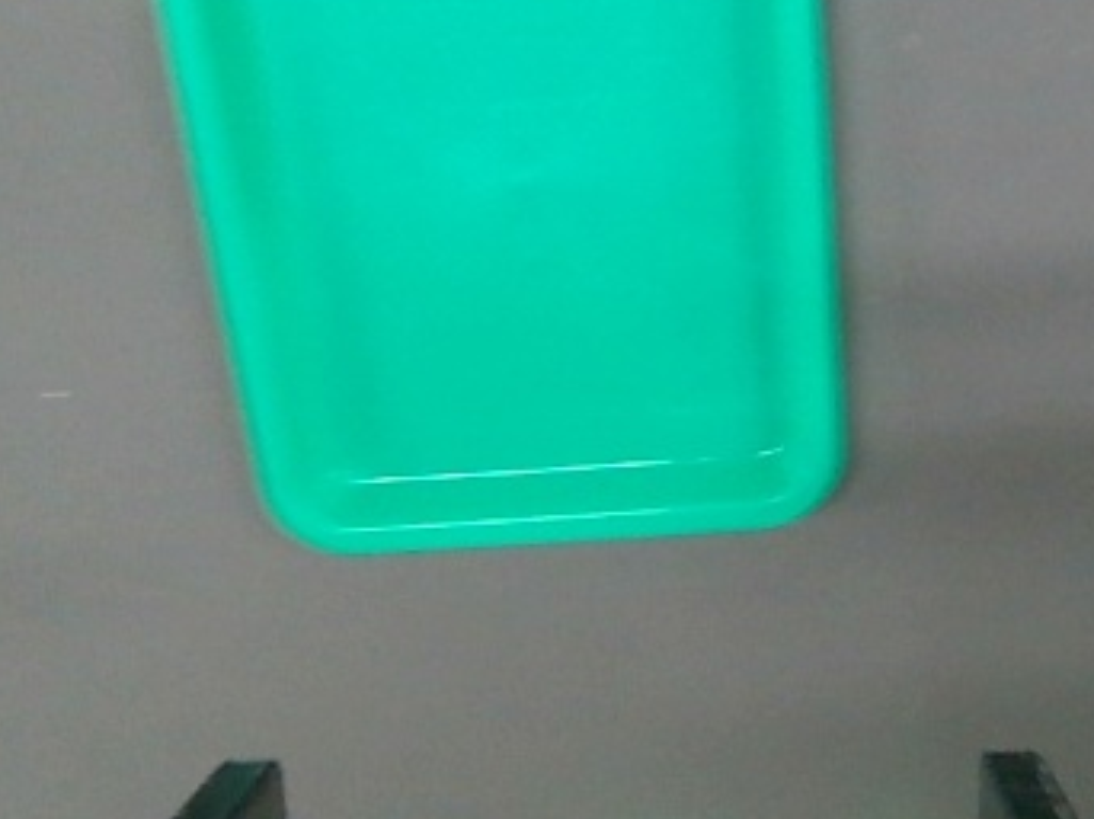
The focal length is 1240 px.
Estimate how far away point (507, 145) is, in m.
0.542
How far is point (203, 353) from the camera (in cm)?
57.8
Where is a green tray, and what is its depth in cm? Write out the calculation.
Location: (491, 1)
Edges: (193, 175), (828, 121)
Size in pixels = sqrt((828 - 193)^2 + (175 - 121)^2) = 637 px
Actual size ≈ 26.7 cm
Depth = focal length * actual size / size in pixels = 1240 * 26.7 / 637 = 52.0 cm
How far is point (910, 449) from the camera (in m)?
0.587
